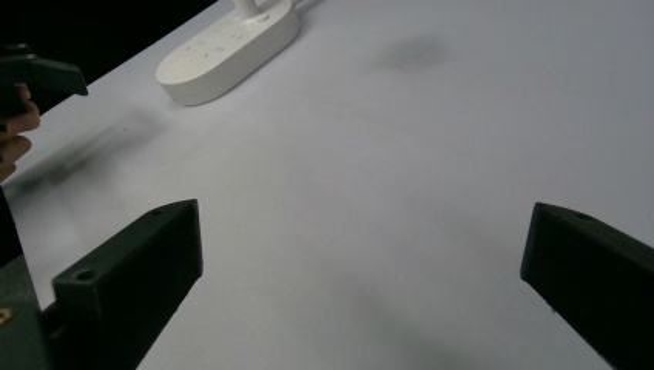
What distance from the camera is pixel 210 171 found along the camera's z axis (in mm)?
279

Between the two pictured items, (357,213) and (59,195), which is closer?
(357,213)

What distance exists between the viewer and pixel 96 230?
0.276 metres

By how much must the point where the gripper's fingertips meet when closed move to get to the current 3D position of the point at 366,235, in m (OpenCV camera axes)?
(0.015, 0.023, 0.086)

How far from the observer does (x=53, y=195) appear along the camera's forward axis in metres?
0.330

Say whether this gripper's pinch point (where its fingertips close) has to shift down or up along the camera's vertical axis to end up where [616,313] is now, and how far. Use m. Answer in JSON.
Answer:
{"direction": "down", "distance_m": 0.020}

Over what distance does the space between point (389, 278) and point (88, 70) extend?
0.580m

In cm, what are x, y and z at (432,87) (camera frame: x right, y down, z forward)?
(8.3, -7.6, 26.2)

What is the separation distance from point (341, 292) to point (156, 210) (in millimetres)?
119

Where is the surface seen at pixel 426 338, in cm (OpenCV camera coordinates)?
(4.6, 7.1, 15.4)

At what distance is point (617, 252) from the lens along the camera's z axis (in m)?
0.066

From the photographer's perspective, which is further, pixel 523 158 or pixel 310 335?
pixel 523 158

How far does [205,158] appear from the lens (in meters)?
0.293

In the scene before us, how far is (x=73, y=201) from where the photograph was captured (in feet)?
1.025

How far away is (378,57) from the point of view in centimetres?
31.0

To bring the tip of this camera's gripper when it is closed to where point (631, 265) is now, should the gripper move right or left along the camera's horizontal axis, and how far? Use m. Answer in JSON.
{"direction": "right", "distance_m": 0.050}

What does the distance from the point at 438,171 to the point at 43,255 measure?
318 mm

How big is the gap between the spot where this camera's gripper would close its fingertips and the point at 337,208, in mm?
105

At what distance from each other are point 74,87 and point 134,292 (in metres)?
0.306

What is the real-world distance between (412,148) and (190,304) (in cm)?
17.4

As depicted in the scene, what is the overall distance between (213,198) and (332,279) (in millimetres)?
123

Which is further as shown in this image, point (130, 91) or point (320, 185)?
point (130, 91)

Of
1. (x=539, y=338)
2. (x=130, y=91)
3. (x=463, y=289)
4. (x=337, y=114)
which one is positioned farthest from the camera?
(x=130, y=91)

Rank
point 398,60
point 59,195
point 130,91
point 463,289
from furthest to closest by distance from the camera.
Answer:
point 130,91
point 59,195
point 398,60
point 463,289

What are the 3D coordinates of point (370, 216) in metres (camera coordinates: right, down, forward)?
(0.027, 0.019, 0.205)

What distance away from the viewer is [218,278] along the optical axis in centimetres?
21.1

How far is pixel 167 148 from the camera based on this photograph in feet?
1.056
